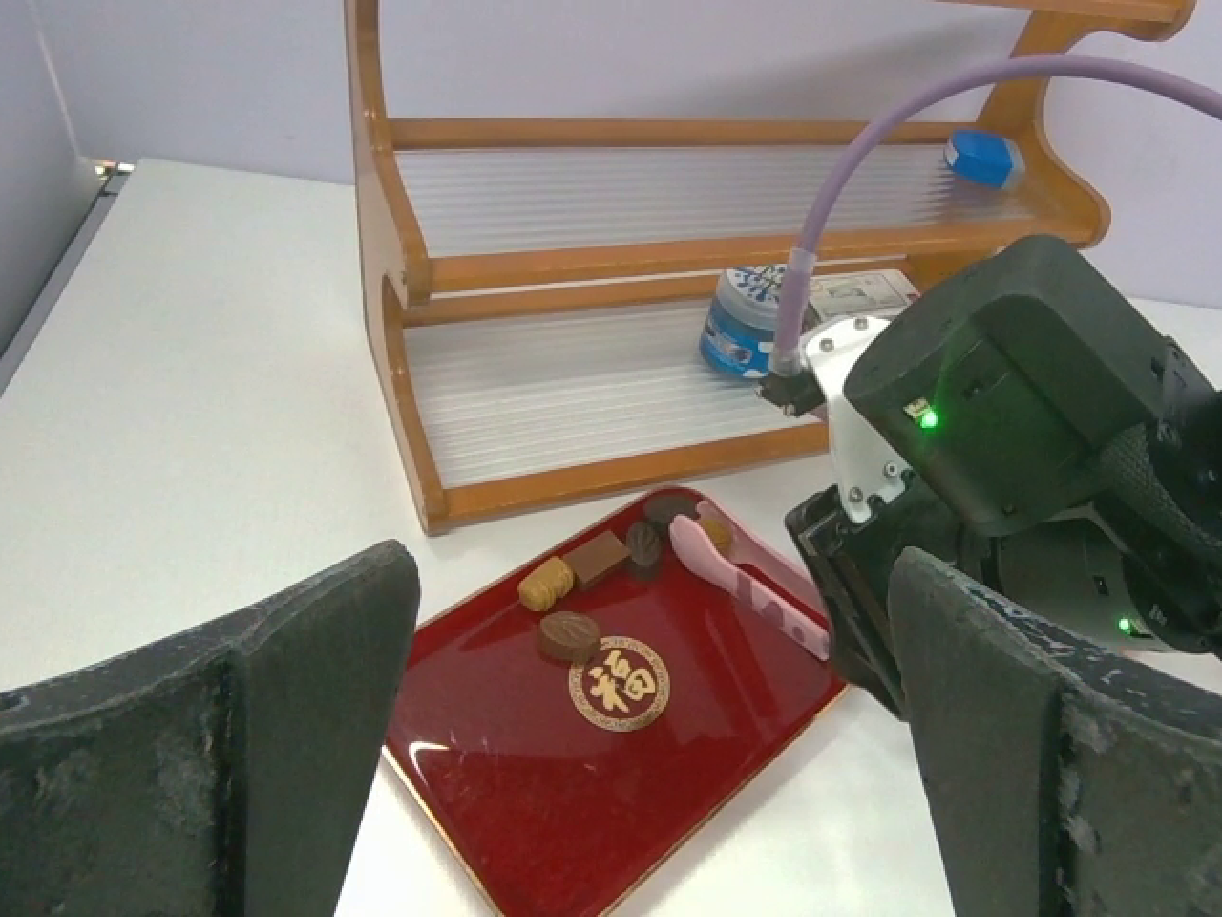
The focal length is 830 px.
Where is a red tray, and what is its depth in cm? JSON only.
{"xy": [564, 784], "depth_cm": 41.0}
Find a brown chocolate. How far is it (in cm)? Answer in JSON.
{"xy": [569, 635], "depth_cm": 45.0}
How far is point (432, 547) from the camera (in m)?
0.480
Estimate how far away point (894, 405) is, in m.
0.226
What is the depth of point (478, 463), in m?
0.525
